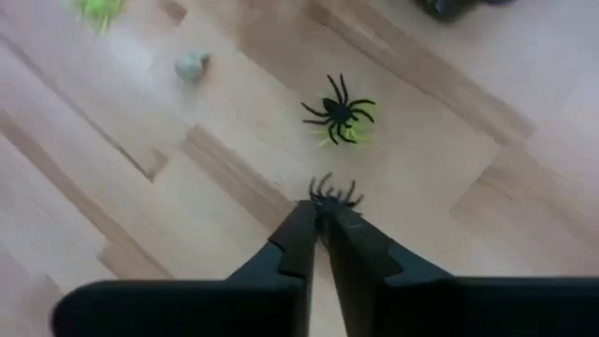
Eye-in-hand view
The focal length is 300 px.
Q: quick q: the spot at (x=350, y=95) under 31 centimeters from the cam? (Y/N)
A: Y.
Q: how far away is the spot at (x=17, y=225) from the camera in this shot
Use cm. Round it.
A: 19 centimeters.
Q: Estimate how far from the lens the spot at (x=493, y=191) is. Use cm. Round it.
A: 14 centimeters.
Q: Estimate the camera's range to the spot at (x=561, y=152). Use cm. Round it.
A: 13 centimeters.
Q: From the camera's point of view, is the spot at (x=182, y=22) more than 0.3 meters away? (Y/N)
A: N.
